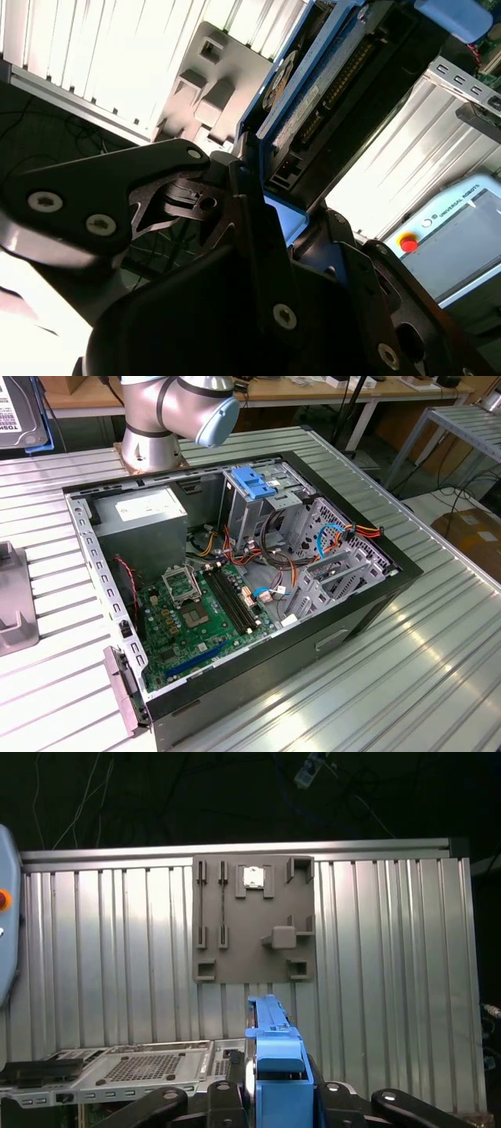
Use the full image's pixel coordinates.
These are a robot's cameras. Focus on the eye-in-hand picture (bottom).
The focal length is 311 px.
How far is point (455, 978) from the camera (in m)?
0.547
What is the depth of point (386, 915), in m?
0.548
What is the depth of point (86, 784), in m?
1.365
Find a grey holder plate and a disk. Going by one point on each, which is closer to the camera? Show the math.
Grey holder plate: pixel (254, 921), depth ≈ 52.6 cm
Disk: pixel (273, 1053), depth ≈ 11.9 cm
Depths: 11.9 < 52.6
Answer: disk
